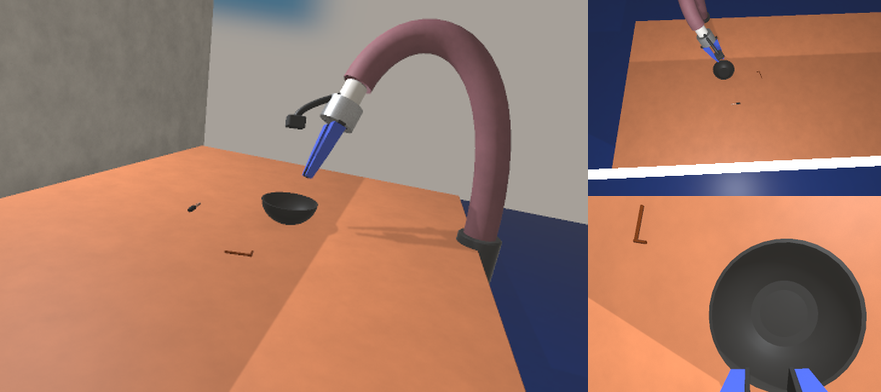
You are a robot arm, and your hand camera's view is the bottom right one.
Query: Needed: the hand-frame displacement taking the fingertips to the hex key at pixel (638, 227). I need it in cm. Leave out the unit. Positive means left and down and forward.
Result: [14.5, -6.5, 18.1]
